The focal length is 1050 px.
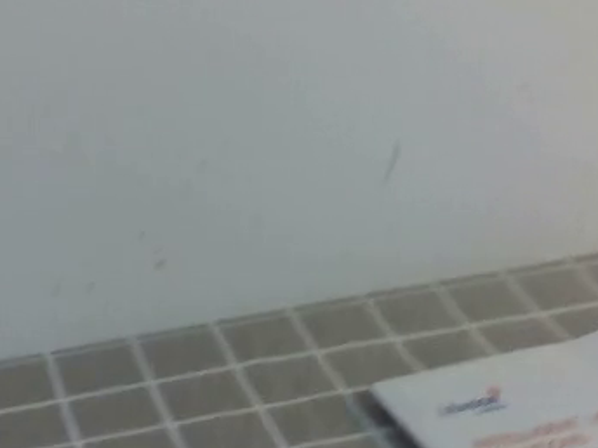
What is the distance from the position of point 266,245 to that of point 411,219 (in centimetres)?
9.1

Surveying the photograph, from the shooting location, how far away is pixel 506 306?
657 millimetres

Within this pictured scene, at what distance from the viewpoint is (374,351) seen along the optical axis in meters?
0.61

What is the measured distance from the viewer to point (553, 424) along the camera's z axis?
53.9cm

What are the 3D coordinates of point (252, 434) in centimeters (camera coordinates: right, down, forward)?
(-2.4, 10.9, 53.4)

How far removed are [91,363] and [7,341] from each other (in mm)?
49

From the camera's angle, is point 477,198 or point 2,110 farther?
point 477,198

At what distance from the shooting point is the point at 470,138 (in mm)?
625

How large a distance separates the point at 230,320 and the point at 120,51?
0.607 feet

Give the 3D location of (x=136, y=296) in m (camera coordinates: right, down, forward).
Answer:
(-0.093, 0.041, 0.593)

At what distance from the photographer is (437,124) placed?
612 mm

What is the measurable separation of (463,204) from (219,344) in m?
0.17

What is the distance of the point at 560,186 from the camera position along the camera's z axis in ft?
2.18

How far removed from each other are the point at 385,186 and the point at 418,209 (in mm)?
29

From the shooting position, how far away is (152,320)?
60.5cm

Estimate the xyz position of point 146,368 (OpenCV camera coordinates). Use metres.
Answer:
(-0.087, 0.083, 0.592)

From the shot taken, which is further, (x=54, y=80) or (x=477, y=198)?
(x=477, y=198)

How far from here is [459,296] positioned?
2.193 ft

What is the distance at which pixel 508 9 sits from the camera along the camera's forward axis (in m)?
0.59

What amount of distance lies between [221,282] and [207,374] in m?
0.06
